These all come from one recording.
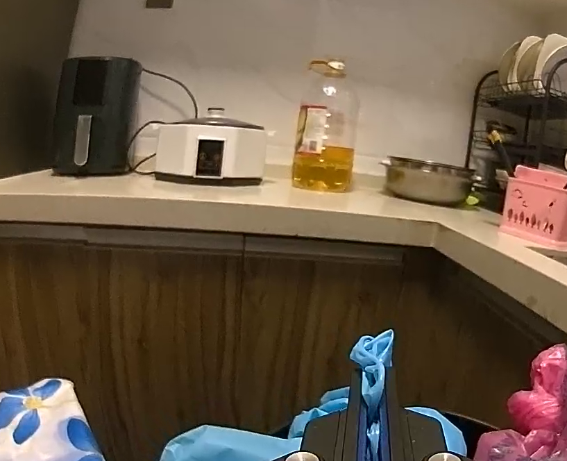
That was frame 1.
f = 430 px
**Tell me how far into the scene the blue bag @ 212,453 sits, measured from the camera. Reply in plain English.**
It's 11.1 cm away.

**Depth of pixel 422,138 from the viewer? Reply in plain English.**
Looks like 127.3 cm.

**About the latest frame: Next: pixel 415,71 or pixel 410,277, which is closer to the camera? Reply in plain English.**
I'd say pixel 410,277.

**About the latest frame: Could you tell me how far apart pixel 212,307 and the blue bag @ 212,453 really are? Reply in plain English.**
roughly 64.9 cm

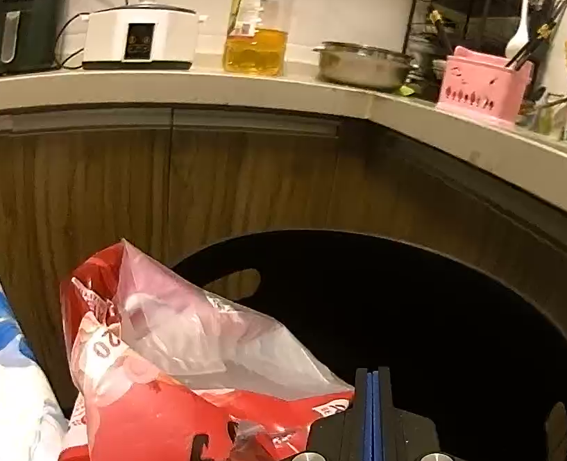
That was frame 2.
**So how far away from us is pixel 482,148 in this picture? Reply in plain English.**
Depth: 43.1 cm.

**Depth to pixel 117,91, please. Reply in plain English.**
It's 61.7 cm away.

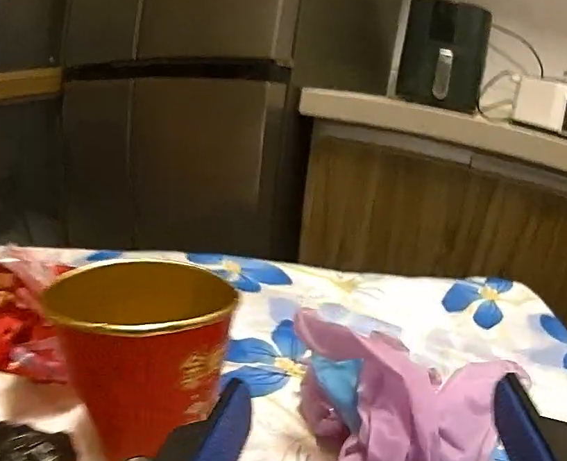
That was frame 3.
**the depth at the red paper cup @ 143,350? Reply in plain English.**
Roughly 13.2 cm.

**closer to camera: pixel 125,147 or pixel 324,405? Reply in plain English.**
Pixel 324,405 is the nearer one.

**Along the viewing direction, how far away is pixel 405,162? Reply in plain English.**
Around 75.9 cm.

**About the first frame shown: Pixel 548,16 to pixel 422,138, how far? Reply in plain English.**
It comes to 68.0 cm.

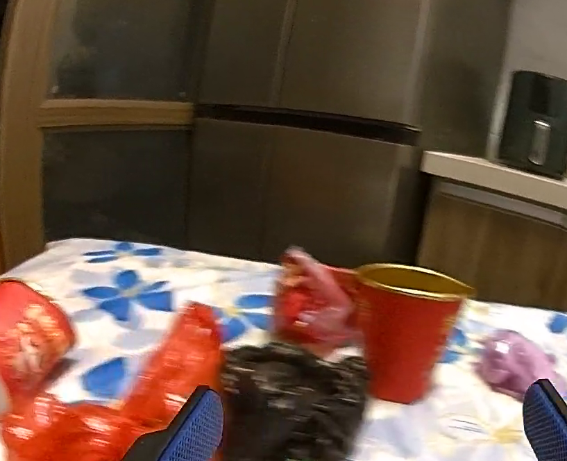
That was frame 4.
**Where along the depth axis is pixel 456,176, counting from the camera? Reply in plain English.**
The depth is 88.3 cm.

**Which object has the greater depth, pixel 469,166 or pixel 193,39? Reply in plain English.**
I'd go with pixel 193,39.

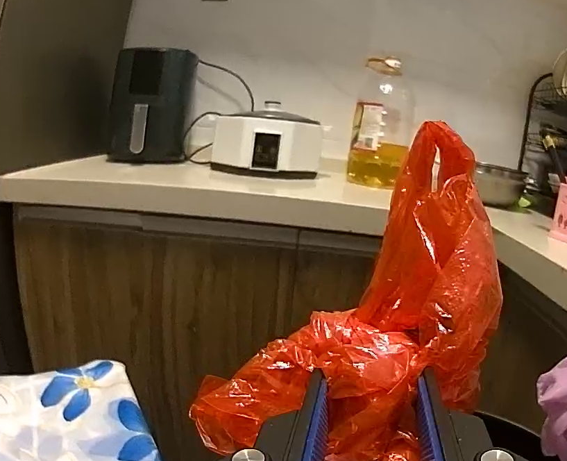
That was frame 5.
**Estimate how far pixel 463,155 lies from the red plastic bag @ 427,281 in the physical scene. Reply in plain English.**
About 4.7 cm, straight-line.

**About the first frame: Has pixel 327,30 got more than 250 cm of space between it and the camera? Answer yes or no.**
No.

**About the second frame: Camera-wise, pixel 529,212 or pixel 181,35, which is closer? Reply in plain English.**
Closer: pixel 529,212

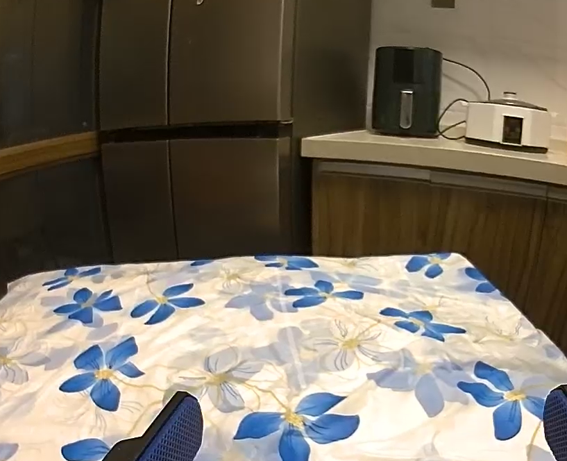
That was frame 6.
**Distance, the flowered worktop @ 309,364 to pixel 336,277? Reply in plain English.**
Close to 23.6 cm.

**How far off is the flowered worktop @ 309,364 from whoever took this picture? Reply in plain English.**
38.6 cm, roughly.

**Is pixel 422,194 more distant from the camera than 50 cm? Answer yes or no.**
Yes.

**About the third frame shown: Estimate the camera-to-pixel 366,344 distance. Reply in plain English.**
The camera is 14.5 cm from pixel 366,344.

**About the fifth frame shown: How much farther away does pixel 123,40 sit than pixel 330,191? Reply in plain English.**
My estimate is 34.5 cm.

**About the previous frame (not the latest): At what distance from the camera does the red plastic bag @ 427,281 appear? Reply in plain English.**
That's 12.2 cm.

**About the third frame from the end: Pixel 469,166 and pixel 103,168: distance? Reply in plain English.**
98.4 cm or so.

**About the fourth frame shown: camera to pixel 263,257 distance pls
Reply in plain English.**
113.6 cm or so.

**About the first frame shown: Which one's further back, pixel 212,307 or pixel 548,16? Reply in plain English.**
Probably pixel 548,16.

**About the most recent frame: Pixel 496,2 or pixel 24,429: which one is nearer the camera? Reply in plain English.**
Pixel 24,429 is closer.

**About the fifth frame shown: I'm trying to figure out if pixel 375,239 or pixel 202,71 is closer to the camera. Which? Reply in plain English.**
The closer one is pixel 375,239.

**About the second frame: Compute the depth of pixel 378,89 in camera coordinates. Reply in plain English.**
Depth: 105.1 cm.

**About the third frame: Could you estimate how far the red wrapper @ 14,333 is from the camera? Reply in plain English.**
Somewhere near 17.3 cm.

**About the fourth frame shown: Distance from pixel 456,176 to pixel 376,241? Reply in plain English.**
That's roughly 23.3 cm.

